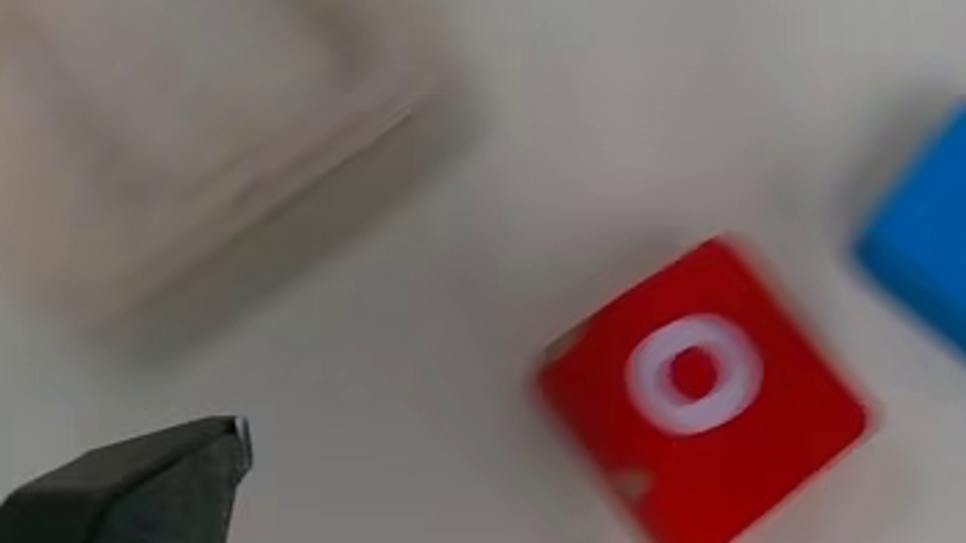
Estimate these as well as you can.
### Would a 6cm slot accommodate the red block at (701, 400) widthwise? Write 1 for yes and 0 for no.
1

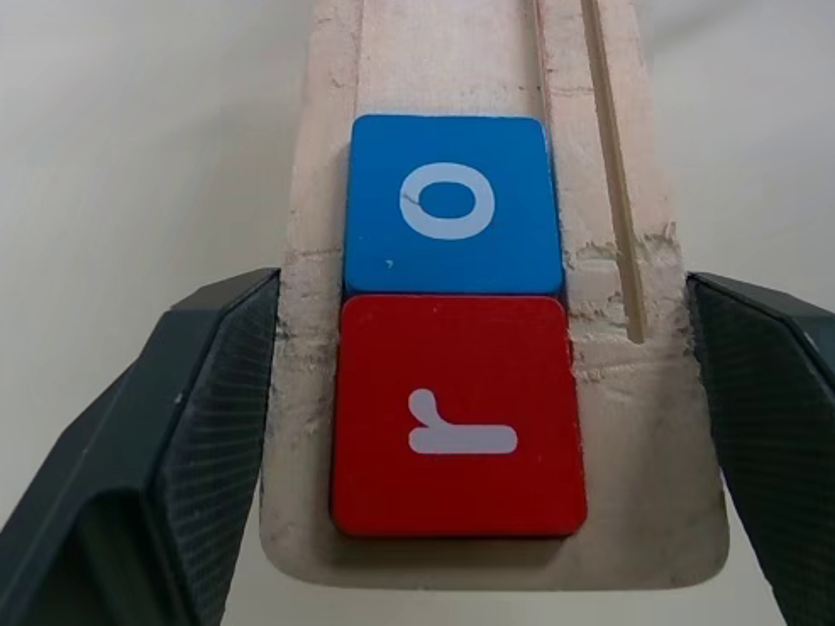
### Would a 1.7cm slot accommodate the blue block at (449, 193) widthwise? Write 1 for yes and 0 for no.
0

